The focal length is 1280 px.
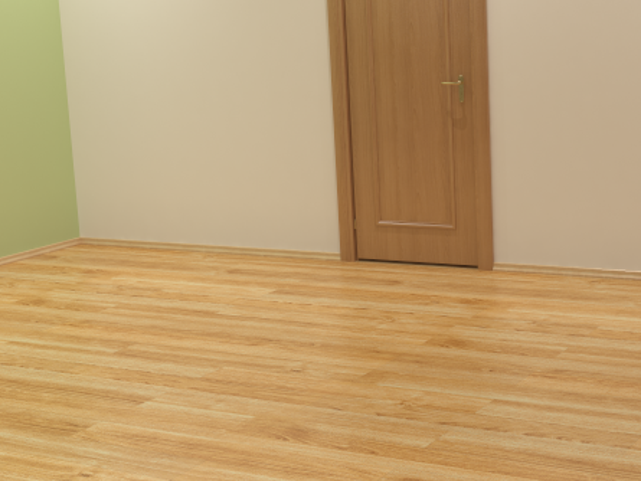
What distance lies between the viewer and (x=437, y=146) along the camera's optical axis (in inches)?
295

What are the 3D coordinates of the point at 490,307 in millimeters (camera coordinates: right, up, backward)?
(873, -344, -6550)

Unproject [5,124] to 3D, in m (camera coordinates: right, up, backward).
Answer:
(-2.08, 0.76, -8.43)

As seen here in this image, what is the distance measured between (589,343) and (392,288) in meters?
1.58

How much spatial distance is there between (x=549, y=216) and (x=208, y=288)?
1.99 meters

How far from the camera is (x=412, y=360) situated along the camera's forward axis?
5.65 m

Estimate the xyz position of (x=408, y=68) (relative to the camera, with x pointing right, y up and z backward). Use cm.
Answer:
(52, 101, -751)

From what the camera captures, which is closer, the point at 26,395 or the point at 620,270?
the point at 26,395

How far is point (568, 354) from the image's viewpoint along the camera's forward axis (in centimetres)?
560

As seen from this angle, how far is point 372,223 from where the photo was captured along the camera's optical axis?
783cm

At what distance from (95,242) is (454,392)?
445 cm

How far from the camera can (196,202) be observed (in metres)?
8.50

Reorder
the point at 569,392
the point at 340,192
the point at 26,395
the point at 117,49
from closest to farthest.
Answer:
the point at 569,392 < the point at 26,395 < the point at 340,192 < the point at 117,49

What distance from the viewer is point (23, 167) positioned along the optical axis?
8603mm

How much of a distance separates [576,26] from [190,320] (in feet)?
8.57

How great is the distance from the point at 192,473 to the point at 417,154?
3.58 metres

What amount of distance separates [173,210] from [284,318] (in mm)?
2297

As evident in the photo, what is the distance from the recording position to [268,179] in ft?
26.8

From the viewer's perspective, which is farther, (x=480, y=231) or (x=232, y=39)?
(x=232, y=39)

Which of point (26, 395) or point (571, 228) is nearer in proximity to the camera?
point (26, 395)

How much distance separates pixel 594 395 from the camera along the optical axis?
5013 millimetres

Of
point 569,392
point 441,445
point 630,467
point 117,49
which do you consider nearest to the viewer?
point 630,467

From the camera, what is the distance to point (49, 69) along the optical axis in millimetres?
8762
